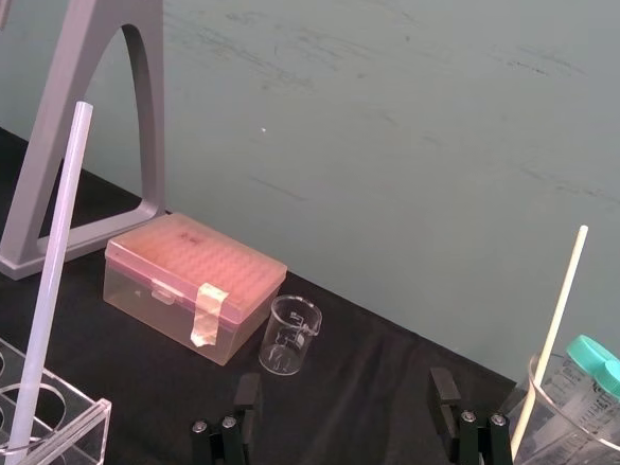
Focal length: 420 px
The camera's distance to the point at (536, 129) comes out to 56.6 cm.
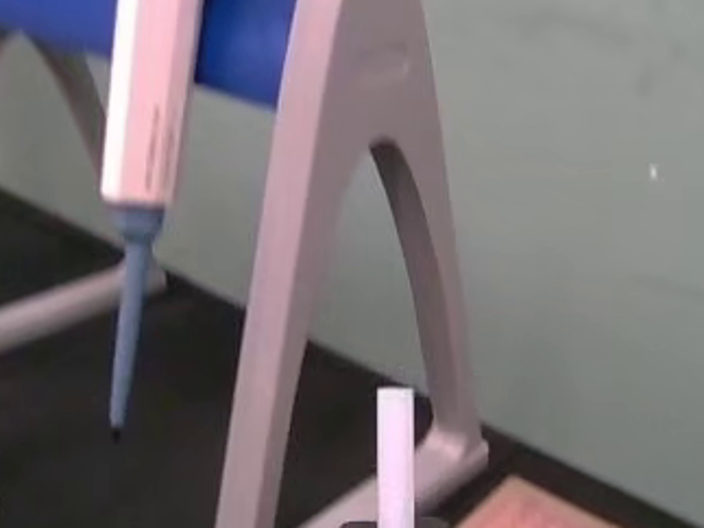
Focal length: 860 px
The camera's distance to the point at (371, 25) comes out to 28.6 cm.
